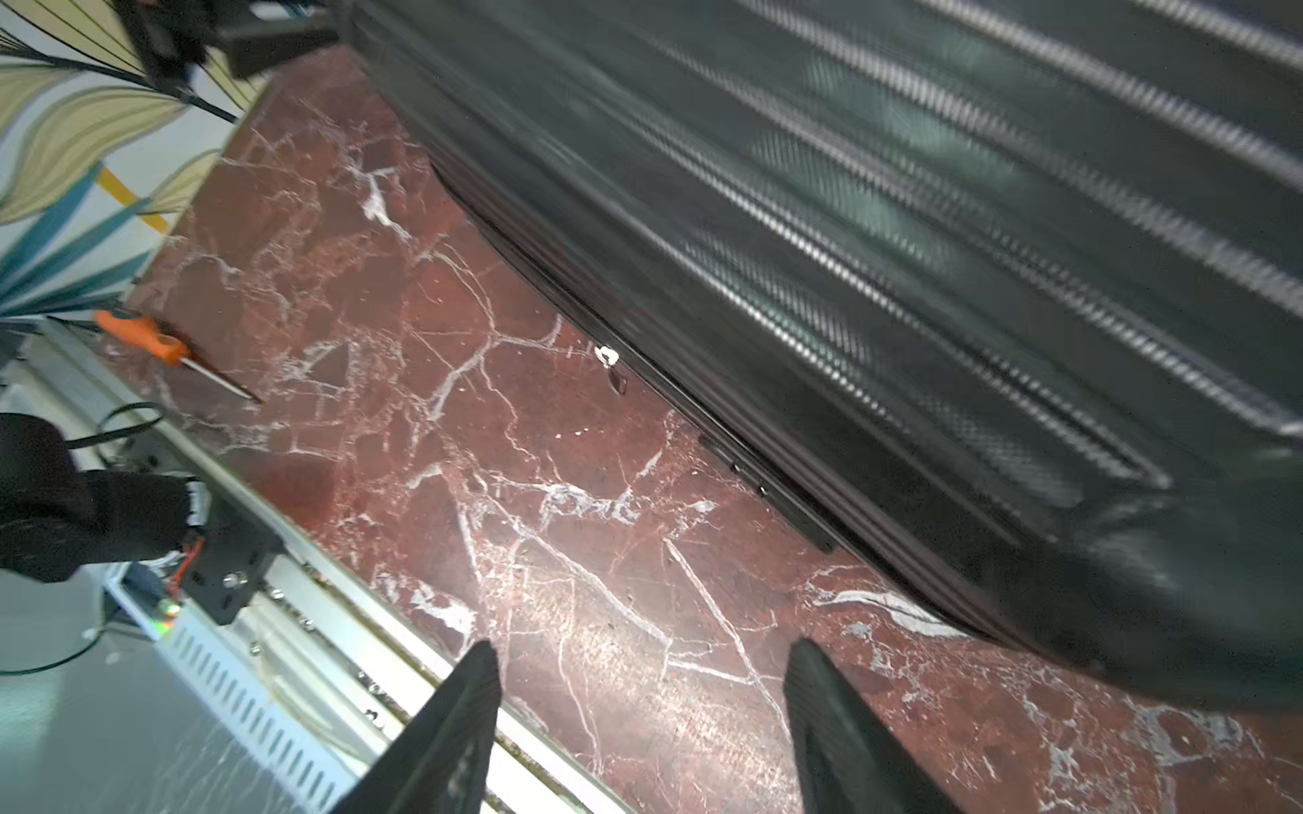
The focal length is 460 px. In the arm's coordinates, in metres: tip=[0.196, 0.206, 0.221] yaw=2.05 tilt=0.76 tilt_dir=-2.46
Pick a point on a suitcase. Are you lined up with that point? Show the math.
Suitcase: pixel (930, 233)
Going straight down, the gripper lands at: (704, 583)
Error right in the image ≈ 0.062 m
Error up in the image ≈ 0.080 m
Image right, in the arm's axes = (cos(yaw), sin(yaw)) = (cos(2.05), sin(2.05)) = (-0.461, 0.887)
Image up, in the arm's axes = (-sin(yaw), cos(yaw)) = (-0.887, -0.461)
Move = error right · image right + error up · image up = 0.062 · (-0.461, 0.887) + 0.080 · (-0.887, -0.461) = (-0.100, 0.018) m
Goal = tip + move = (0.196, 0.206) + (-0.100, 0.018) = (0.096, 0.224) m
Distance to move = √((-0.100)² + 0.018²) = 0.102 m
Lined up (within 0.02 m)? 0.102 ≥ 0.02, so no
